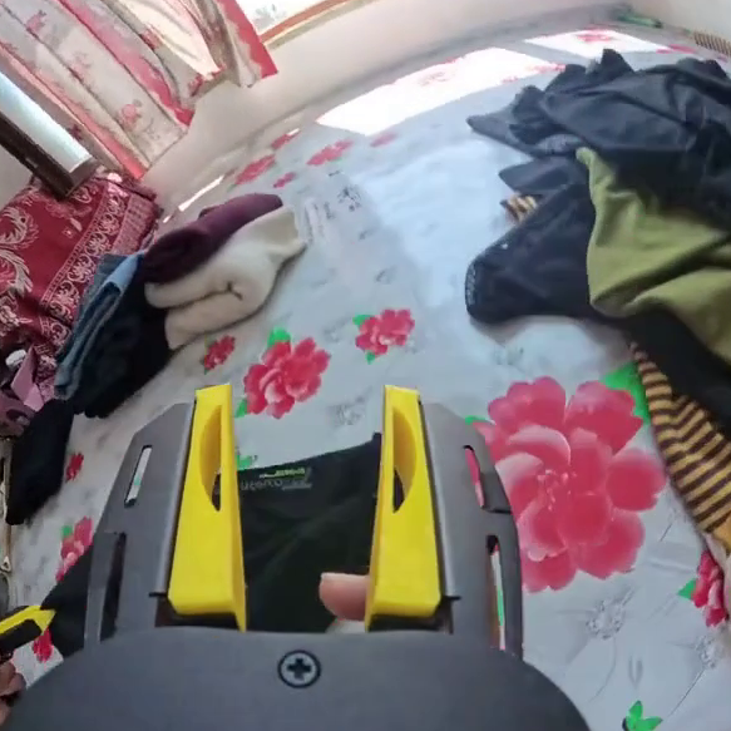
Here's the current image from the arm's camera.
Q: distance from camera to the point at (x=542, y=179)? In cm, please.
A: 46.3 cm
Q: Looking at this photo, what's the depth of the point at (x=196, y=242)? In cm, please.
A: 51.4 cm
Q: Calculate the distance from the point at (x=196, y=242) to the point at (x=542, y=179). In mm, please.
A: 543 mm
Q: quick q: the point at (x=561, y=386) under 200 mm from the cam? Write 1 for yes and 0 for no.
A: 0
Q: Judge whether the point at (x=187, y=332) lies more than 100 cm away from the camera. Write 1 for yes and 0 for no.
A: 0
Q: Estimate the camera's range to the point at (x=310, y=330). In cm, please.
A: 51.1 cm
